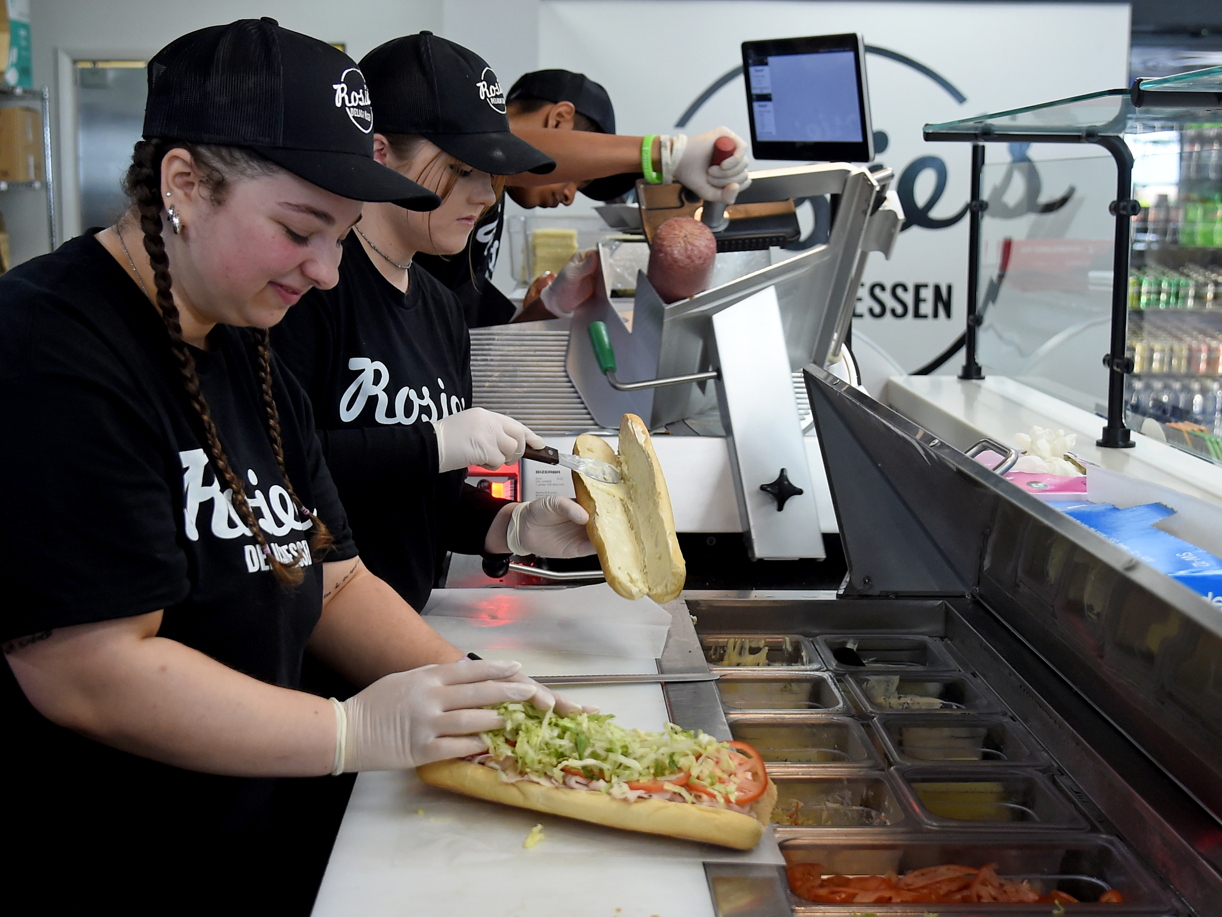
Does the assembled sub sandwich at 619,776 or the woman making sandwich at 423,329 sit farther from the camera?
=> The woman making sandwich
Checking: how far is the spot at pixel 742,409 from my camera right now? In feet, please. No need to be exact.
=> 7 ft
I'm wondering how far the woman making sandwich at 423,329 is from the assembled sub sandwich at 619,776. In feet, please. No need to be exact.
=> 2 ft
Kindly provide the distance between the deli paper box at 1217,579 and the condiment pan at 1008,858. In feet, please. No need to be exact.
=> 1 ft
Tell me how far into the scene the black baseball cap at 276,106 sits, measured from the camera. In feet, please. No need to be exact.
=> 4 ft
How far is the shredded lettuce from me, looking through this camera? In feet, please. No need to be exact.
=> 5 ft
